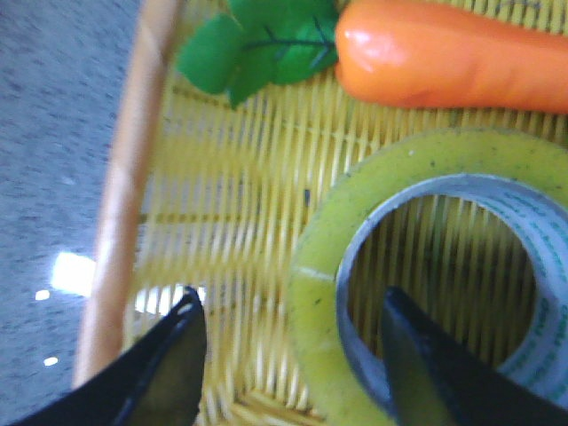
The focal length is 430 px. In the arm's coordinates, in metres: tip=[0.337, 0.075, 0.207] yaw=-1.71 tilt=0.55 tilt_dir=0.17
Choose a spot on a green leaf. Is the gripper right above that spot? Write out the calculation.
Green leaf: at (277, 42)
Spot straight below the gripper: (304, 312)
Error right in the picture ≈ -0.008 m
Error up in the picture ≈ 0.104 m
Picture right, in the arm's axes = (cos(yaw), sin(yaw)) = (cos(-1.71), sin(-1.71)) = (-0.139, -0.990)
Picture up, in the arm's axes = (-sin(yaw), cos(yaw)) = (0.990, -0.139)
Move = error right × picture right + error up × picture up = -0.008 × (-0.139, -0.990) + 0.104 × (0.990, -0.139) = (0.104, -0.007) m
Goal = tip + move = (0.337, 0.075) + (0.104, -0.007) = (0.441, 0.068) m
Distance to move = √(0.104² + (-0.007)²) = 0.104 m
Lined up (within 0.02 m)? 0.104 ≥ 0.02, so no
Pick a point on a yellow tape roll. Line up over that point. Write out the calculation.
Yellow tape roll: at (506, 170)
Spot straight below the gripper: (304, 312)
Error right in the picture ≈ 0.067 m
Error up in the picture ≈ 0.044 m
Picture right, in the arm's axes = (cos(yaw), sin(yaw)) = (cos(-1.71), sin(-1.71)) = (-0.139, -0.990)
Picture up, in the arm's axes = (-sin(yaw), cos(yaw)) = (0.990, -0.139)
Move = error right × picture right + error up × picture up = 0.067 × (-0.139, -0.990) + 0.044 × (0.990, -0.139) = (0.034, -0.072) m
Goal = tip + move = (0.337, 0.075) + (0.034, -0.072) = (0.371, 0.003) m
Distance to move = √(0.034² + (-0.072)²) = 0.080 m
Lined up before moving (within 0.02 m)? 0.080 ≥ 0.02, so no
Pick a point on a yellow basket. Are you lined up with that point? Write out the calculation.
Yellow basket: at (216, 188)
Spot straight below the gripper: (304, 312)
Error right in the picture ≈ -0.038 m
Error up in the picture ≈ 0.048 m
Picture right, in the arm's axes = (cos(yaw), sin(yaw)) = (cos(-1.71), sin(-1.71)) = (-0.139, -0.990)
Picture up, in the arm's axes = (-sin(yaw), cos(yaw)) = (0.990, -0.139)
Move = error right × picture right + error up × picture up = -0.038 × (-0.139, -0.990) + 0.048 × (0.990, -0.139) = (0.053, 0.031) m
Goal = tip + move = (0.337, 0.075) + (0.053, 0.031) = (0.390, 0.106) m
Distance to move = √(0.053² + 0.031²) = 0.061 m
Lined up (within 0.02 m)? 0.061 ≥ 0.02, so no
